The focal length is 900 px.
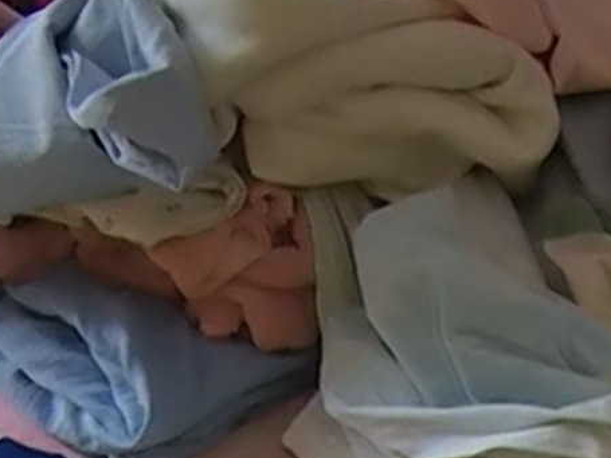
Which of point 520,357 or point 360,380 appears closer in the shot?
point 520,357

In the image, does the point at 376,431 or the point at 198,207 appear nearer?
the point at 376,431

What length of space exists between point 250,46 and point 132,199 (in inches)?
4.97

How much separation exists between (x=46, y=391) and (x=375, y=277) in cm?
21.0

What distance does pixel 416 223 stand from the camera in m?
0.481

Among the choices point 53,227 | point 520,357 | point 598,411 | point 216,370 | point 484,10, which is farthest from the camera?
point 53,227

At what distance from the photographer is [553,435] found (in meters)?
0.400

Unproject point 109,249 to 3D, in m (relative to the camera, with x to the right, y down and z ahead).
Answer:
(-0.133, 0.013, 0.611)

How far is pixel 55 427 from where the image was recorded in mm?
526

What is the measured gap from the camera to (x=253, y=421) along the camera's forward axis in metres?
0.542

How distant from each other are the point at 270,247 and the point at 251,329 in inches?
2.08

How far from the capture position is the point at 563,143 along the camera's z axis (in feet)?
1.722

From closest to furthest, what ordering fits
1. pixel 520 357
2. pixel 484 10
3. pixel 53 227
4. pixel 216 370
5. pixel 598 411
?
pixel 598 411 < pixel 520 357 < pixel 484 10 < pixel 216 370 < pixel 53 227

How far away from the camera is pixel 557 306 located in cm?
46.9

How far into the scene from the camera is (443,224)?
48.4 cm

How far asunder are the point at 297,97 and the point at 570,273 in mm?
176

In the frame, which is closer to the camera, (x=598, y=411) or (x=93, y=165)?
(x=598, y=411)

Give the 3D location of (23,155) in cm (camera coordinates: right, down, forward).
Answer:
(-16.0, -4.2, 50.9)

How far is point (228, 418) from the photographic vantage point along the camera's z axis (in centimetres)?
53.6

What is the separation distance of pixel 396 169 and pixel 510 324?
130 mm

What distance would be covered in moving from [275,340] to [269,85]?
16.6 centimetres

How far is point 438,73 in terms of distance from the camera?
0.511 m

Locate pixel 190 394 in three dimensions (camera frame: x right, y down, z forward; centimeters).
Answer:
(-6.6, 9.5, 52.5)
